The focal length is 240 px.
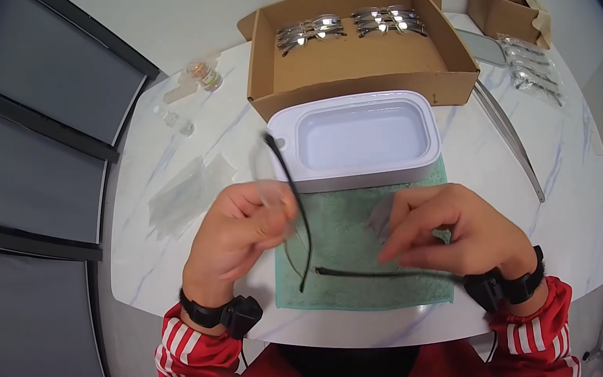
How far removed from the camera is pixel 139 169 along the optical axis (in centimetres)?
48.4

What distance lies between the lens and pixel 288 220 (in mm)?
190

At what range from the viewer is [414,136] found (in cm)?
28.0

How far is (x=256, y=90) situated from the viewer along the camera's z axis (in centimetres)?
39.0

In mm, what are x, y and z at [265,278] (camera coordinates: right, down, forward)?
(-52, 132, 332)

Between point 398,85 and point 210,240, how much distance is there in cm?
28.3

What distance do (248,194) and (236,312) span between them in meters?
0.14

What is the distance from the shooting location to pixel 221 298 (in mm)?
243

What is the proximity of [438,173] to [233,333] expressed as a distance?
0.34 m

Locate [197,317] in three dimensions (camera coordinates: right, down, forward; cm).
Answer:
(-12.6, 15.6, 24.1)

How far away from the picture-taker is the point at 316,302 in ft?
0.98

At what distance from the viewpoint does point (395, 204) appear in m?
0.21

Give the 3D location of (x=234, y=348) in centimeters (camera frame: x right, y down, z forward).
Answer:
(-9.1, 21.9, 26.7)

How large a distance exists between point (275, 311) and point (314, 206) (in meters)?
0.16

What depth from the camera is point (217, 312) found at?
9.81 inches

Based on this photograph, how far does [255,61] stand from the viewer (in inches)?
15.72

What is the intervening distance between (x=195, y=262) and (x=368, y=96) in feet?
0.90
